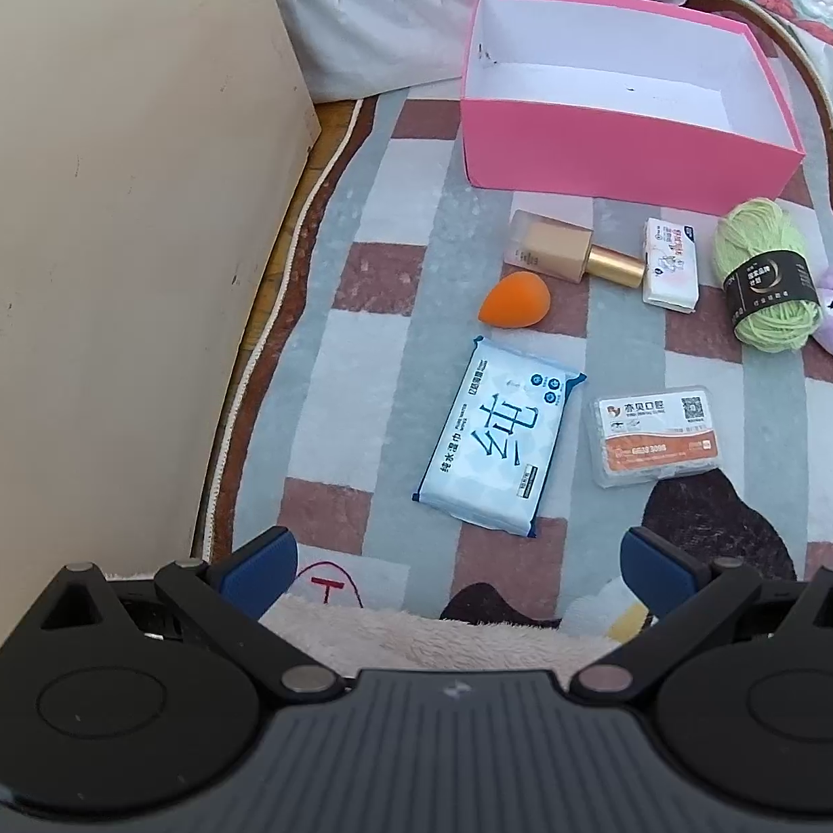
What would you say the width of the orange sponge seen at (x=518, y=300) is? (Unit: cm)
4.8
How far back from the lens is the orange sponge seen at (x=518, y=300)? (Unit: cm)
34.8
Depth of the pink box seen at (x=623, y=98) from the viewer? (Unit: cm)
43.5
